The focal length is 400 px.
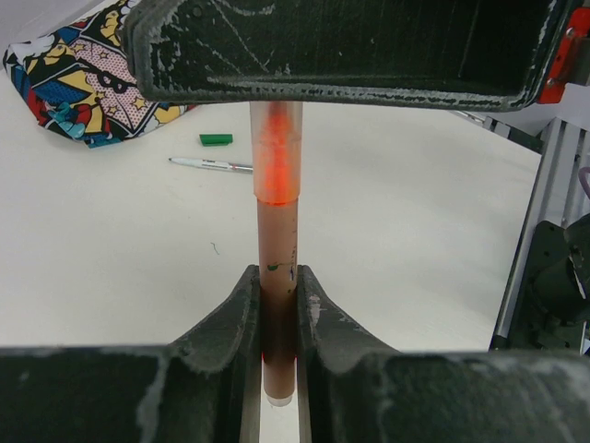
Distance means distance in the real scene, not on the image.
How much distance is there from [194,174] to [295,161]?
0.40 m

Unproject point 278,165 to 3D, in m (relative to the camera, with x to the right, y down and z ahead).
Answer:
(-0.004, -0.013, 0.096)

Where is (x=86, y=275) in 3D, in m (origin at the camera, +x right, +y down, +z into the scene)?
(-0.216, 0.056, 0.404)

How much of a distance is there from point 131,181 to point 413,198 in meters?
0.34

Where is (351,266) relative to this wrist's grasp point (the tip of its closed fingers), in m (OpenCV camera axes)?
(0.069, 0.031, 0.299)

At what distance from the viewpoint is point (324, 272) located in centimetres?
44.0

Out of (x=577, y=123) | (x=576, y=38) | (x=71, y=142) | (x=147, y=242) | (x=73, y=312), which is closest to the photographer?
(x=576, y=38)

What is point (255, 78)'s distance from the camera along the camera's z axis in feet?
0.24

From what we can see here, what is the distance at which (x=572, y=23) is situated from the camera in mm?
82

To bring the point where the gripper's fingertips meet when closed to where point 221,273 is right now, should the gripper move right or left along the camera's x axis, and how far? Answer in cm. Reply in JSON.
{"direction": "left", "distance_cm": 7.3}

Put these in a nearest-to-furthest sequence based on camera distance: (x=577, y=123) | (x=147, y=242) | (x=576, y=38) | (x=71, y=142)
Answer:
1. (x=576, y=38)
2. (x=147, y=242)
3. (x=71, y=142)
4. (x=577, y=123)

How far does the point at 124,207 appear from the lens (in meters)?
0.45

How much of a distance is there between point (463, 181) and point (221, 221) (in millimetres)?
319

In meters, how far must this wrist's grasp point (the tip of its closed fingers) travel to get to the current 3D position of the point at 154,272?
0.30

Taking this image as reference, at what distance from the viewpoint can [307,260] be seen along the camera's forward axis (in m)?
0.45

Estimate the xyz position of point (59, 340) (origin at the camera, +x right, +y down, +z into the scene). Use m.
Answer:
(-0.224, 0.113, 0.371)

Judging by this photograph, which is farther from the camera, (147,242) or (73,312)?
(147,242)

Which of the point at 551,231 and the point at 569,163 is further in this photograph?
the point at 569,163

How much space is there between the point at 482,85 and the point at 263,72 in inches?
1.96

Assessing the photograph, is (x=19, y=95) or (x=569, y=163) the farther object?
(x=569, y=163)

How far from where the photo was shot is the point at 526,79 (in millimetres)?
84

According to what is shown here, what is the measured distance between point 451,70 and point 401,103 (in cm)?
1.9

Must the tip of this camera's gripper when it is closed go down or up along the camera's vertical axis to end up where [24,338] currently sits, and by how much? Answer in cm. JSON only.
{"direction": "down", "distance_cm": 9.1}

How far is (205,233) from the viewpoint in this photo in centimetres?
44.5

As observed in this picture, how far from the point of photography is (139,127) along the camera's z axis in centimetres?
48.4

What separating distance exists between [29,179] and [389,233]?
16.72 inches

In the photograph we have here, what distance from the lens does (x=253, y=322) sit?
0.303 ft
